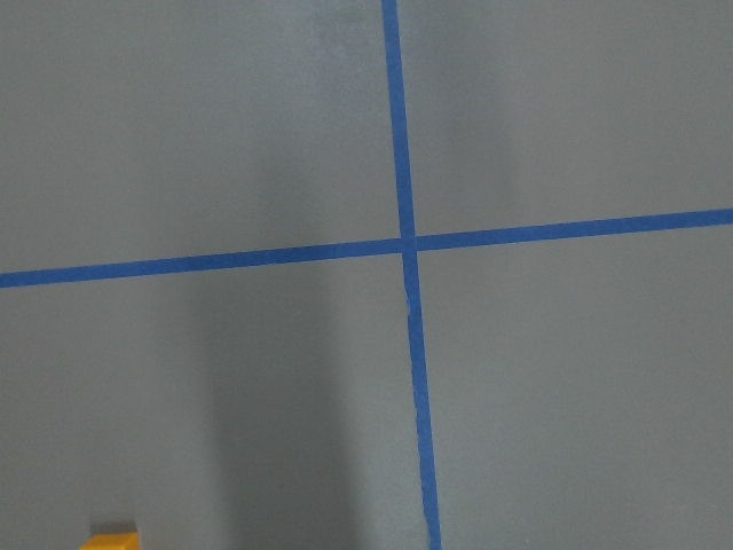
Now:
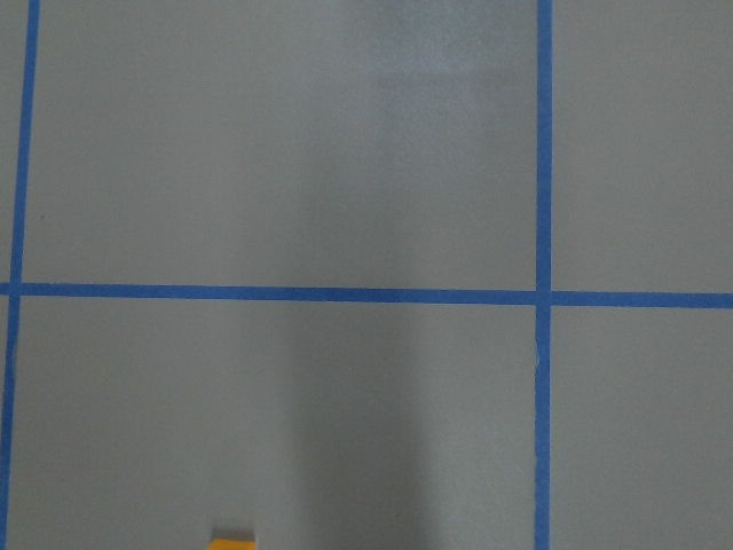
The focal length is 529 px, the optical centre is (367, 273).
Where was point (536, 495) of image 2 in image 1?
[420, 446]
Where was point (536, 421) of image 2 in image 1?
[413, 371]
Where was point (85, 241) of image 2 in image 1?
out of view
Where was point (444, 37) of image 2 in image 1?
out of view
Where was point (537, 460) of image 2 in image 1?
[418, 410]
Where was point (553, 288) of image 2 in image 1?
[417, 233]
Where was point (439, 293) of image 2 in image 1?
[303, 251]
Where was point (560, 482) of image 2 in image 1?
[442, 430]
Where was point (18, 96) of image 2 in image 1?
out of view
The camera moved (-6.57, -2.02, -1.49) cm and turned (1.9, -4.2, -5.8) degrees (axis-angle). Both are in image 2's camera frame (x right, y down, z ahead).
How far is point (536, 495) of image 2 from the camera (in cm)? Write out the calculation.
In image 1: (420, 446)
Lens distortion: small
Without the rotation = (420, 446) rotated by (-1.9, 4.2, 5.8) degrees = (441, 474)
Shift in x = 441 − 536 = -95 px
Pixels from centre = 441 − 367 = 74 px
Depth = (focal length × move right − pixels from centre × move ahead) ÷ shift = (529 × (-6.57) − 74 × (-1.49)) ÷ (-95) = (-3475.53 − (-110.26)) ÷ (-95) = -3365.27 ÷ (-95) = 35.4 cm
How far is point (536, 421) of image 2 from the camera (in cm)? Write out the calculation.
In image 1: (413, 371)
Lens distortion: small
Without the rotation = (413, 371) rotated by (-1.9, 4.2, 5.8) degrees = (442, 396)
Shift in x = 442 − 536 = -94 px
Pixels from centre = 442 − 367 = 75 px
Depth = (focal length × move right − pixels from centre × move ahead) ÷ shift = (529 × (-6.57) − 75 × (-1.49)) ÷ (-94) = (-3475.53 − (-111.75)) ÷ (-94) = -3363.78 ÷ (-94) = 35.8 cm
